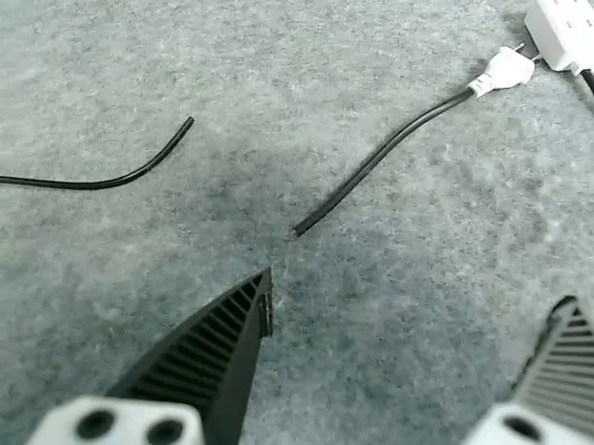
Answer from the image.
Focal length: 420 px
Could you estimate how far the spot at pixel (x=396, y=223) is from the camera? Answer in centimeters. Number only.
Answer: 20.8
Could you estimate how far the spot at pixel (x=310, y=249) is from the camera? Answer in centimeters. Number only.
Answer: 20.4
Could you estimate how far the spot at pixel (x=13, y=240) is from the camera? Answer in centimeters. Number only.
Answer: 21.9
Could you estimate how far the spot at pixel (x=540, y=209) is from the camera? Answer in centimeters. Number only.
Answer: 20.6
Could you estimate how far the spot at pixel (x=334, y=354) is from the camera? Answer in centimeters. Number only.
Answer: 18.1
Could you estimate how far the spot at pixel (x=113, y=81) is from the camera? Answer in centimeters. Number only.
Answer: 27.1
